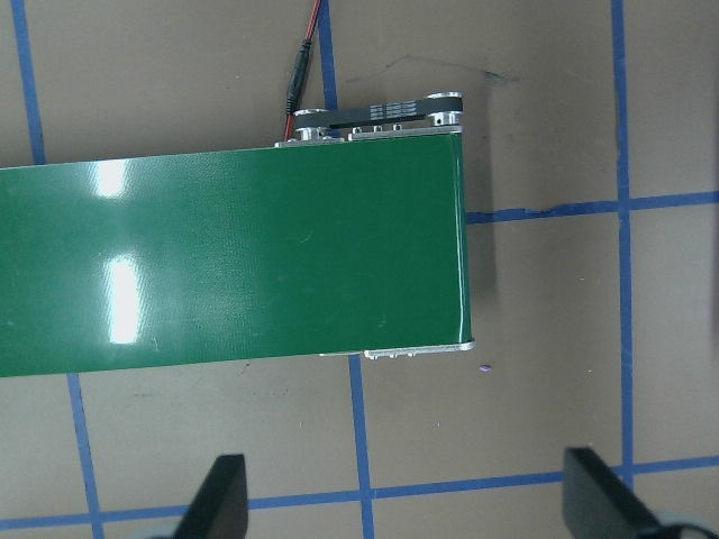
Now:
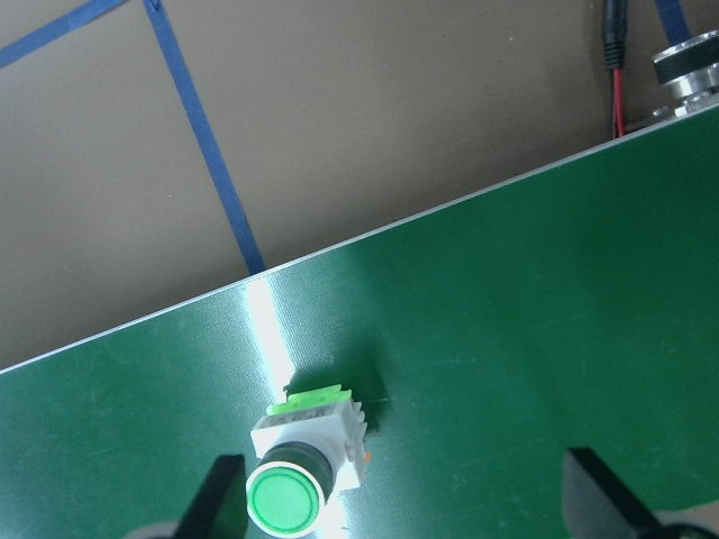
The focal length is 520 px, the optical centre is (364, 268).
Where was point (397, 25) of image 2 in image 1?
[171, 42]
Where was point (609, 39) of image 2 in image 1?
[289, 97]
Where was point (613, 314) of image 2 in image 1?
[216, 242]
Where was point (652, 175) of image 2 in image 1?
[251, 173]
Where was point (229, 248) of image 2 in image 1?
[24, 148]
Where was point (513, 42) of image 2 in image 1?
[238, 78]
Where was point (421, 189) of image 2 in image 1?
[162, 148]
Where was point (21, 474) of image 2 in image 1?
out of view
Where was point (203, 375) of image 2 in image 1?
out of view
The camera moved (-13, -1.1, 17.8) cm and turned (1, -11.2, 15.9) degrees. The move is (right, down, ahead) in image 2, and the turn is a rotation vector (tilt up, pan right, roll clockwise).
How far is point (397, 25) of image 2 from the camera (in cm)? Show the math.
Same point in image 1: (171, 42)
Lens distortion: small
Corrected for the turn = (171, 42) rotated by (-1, 11.2, -15.9) degrees = (231, 110)
Parallax in x = 231 - 397 = -166 px
Pixels from centre = 231 - 364 = -133 px
Depth = (focal length × move right - pixels from centre × move ahead) / parallax = (520 × (-13) - (-133) × 17.8) / (-166) = (-6760 - (-2367.4)) / (-166) = -4392.6 / (-166) = 26.5 cm
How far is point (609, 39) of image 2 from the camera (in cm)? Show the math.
Same point in image 1: (289, 97)
Lens distortion: small
Corrected for the turn = (289, 97) rotated by (-1, 11.2, -15.9) degrees = (348, 122)
Parallax in x = 348 - 609 = -261 px
Pixels from centre = 348 - 364 = -16 px
Depth = (focal length × move right - pixels from centre × move ahead) / parallax = (520 × (-13) - (-16) × 17.8) / (-261) = (-6760 - (-284.8)) / (-261) = -6475.2 / (-261) = 24.8 cm
